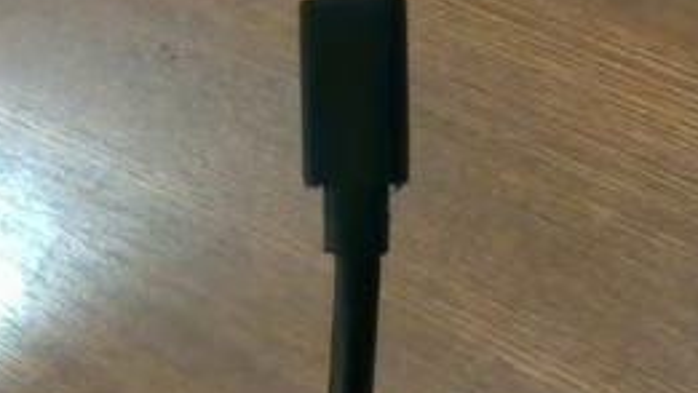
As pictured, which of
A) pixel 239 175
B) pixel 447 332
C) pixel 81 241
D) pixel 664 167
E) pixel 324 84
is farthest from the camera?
pixel 81 241

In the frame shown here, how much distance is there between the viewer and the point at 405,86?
8.9 centimetres

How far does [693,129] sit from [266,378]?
0.556 feet

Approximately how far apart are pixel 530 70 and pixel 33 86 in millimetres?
199

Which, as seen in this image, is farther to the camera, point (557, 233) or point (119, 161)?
point (119, 161)

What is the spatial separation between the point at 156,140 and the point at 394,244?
0.334 feet

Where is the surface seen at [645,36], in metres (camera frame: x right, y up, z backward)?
(0.093, 0.050, -0.270)

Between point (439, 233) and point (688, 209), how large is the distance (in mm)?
79

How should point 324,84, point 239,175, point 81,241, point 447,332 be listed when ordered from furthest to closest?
1. point 81,241
2. point 239,175
3. point 447,332
4. point 324,84

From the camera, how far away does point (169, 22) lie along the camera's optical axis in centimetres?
32.8

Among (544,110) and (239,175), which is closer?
(544,110)

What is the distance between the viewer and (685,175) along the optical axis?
267mm

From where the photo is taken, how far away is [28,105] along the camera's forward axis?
0.351 m

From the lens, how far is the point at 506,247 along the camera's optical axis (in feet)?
0.939

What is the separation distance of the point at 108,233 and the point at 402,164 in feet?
0.881

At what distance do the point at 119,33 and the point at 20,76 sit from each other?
5.0cm

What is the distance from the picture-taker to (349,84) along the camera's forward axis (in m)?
0.087

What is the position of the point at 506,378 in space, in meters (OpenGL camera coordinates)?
(0.052, -0.060, -0.287)

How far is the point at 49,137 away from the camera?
0.348 m

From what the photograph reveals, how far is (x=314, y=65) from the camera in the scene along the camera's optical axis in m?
0.087

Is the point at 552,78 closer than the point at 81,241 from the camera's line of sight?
Yes

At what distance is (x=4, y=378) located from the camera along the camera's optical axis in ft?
1.175

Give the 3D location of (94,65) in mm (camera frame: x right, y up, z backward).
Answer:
(-99, 51, -340)
